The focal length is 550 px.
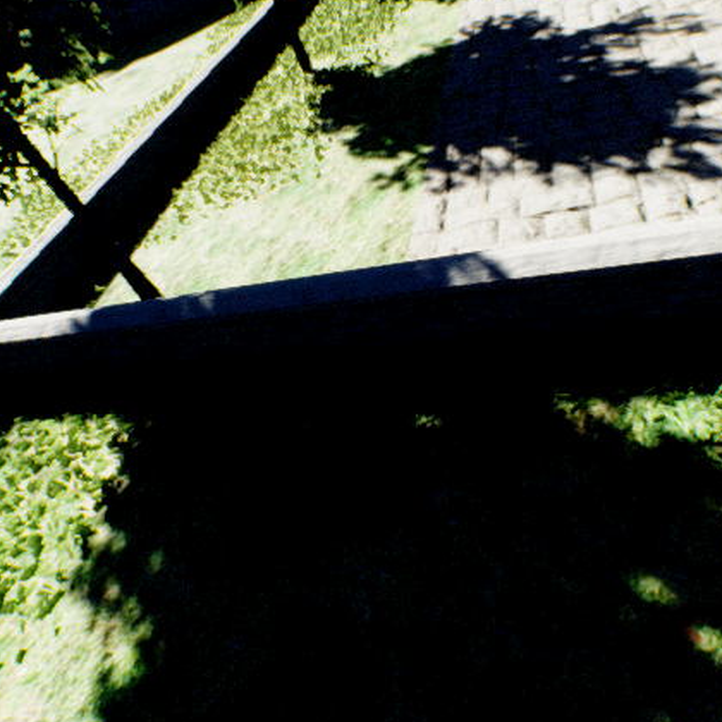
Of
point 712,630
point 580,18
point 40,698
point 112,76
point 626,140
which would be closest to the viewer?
point 712,630

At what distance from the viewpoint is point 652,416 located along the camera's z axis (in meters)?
3.66

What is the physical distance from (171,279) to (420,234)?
340cm

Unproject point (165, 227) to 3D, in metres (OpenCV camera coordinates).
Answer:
(-2.99, -2.09, 8.23)

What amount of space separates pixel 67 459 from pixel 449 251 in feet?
13.8

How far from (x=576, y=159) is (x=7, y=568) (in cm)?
659

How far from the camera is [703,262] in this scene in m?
3.38

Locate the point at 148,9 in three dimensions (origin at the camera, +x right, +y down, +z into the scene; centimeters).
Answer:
(-915, -1520, 2184)

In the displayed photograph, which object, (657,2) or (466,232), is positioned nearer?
(466,232)

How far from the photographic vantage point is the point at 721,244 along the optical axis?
331 centimetres

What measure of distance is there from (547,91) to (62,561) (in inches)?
291

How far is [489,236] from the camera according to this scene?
538cm

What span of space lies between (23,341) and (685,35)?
8701 millimetres

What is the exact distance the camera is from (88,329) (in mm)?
5393

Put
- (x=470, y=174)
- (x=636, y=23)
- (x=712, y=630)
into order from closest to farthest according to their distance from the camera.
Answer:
(x=712, y=630) → (x=470, y=174) → (x=636, y=23)

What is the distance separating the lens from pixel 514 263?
381cm

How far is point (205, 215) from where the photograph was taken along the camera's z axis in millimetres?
7897

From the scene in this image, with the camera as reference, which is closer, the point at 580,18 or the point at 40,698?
the point at 40,698

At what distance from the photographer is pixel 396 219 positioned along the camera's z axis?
6174 millimetres

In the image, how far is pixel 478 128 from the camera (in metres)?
6.87

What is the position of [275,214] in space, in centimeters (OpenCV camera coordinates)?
(-116, -204, 728)

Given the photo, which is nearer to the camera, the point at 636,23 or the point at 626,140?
the point at 626,140

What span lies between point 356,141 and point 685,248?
5603 millimetres
